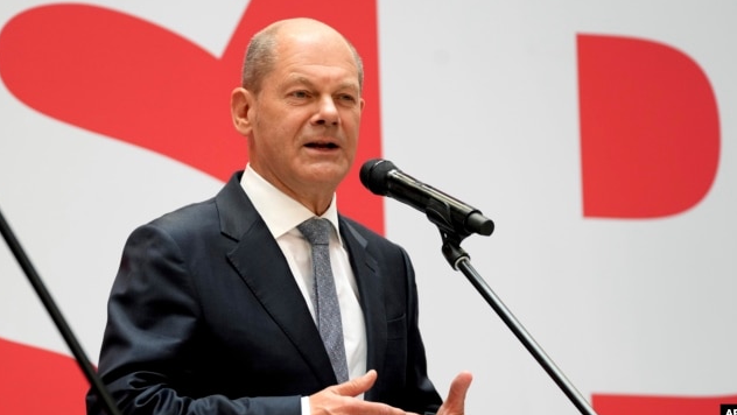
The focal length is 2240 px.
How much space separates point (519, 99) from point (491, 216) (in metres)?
0.45

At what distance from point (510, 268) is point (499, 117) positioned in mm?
513

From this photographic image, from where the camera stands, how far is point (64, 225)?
6.22 meters

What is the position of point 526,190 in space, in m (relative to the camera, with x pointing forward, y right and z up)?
(7.24, 0.51, 0.05)

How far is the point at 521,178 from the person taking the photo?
7243 mm

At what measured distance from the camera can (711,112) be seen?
779 centimetres

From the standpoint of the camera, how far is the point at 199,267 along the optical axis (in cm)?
456

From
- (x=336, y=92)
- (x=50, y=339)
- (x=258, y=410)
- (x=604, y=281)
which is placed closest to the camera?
(x=258, y=410)

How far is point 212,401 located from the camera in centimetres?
424

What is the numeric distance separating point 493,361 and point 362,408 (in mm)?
2921

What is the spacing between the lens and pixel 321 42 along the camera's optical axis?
5063 mm

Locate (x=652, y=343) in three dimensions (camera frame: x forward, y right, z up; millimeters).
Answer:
(7407, 939, -449)

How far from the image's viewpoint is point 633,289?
293 inches

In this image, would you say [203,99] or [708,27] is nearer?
[203,99]

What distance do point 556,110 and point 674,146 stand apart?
51cm

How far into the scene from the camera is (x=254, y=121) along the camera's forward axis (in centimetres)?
514

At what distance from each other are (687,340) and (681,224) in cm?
40

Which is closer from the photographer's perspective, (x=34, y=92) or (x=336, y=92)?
(x=336, y=92)

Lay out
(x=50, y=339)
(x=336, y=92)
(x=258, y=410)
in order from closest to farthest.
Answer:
(x=258, y=410) → (x=336, y=92) → (x=50, y=339)

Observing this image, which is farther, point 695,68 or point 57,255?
point 695,68

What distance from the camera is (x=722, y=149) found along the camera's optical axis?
777 centimetres

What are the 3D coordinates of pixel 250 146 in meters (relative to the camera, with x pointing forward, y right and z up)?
(5.23, -0.28, 0.14)

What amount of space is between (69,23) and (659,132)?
7.34 ft
